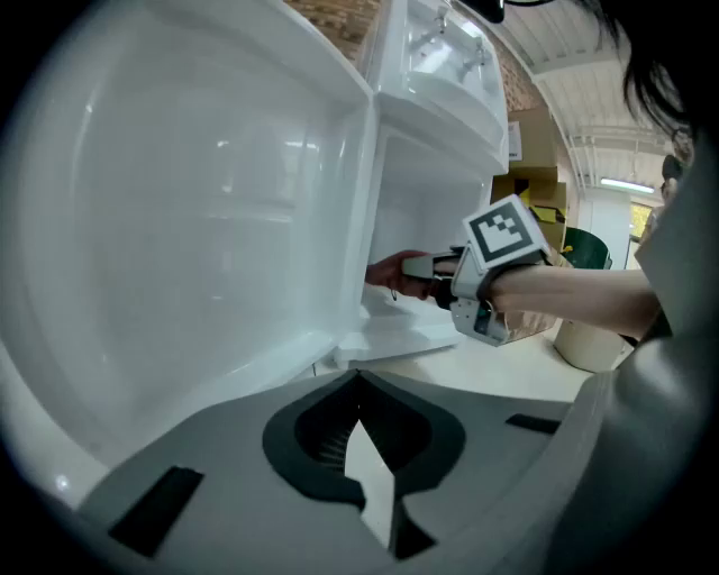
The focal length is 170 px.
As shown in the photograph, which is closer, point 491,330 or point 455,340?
point 491,330

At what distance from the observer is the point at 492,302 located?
173mm

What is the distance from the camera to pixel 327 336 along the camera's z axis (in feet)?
0.749

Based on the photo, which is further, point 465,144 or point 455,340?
point 455,340

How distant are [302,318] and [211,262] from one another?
0.137 metres

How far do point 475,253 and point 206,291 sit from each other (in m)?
0.302

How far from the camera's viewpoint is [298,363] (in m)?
0.181

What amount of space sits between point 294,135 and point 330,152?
0.049 metres

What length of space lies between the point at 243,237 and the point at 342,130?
173 mm

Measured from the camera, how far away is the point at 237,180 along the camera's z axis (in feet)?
0.459

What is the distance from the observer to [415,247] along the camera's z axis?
451mm

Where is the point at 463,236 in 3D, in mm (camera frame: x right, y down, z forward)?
(223, -111, 328)

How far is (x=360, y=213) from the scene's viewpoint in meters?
0.189

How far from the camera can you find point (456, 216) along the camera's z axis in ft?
1.097

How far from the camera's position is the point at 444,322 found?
348mm

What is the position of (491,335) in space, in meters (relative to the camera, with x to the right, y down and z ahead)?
(0.157, 0.058, 0.170)

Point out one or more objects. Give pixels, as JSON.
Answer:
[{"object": "door", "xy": [190, 224]}]
